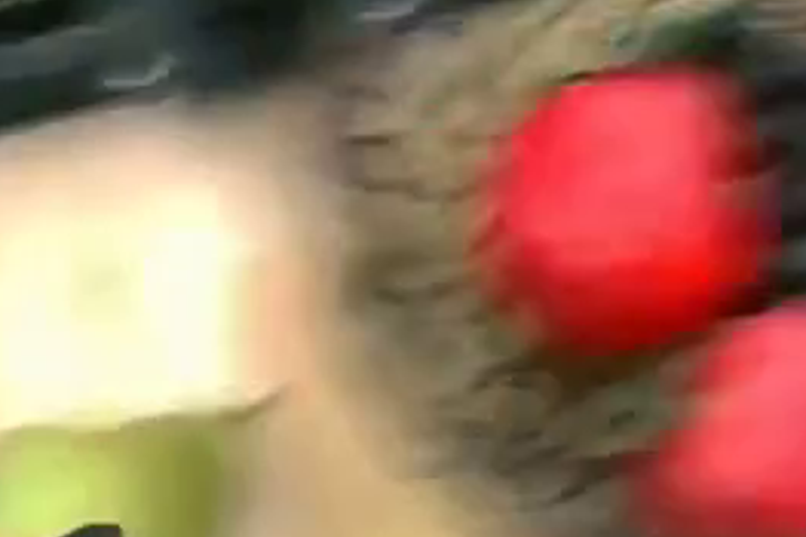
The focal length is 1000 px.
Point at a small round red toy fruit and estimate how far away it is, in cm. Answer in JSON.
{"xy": [620, 250], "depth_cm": 26.7}
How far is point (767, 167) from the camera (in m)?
0.291
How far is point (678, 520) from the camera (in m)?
0.244
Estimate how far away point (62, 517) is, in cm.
25.8
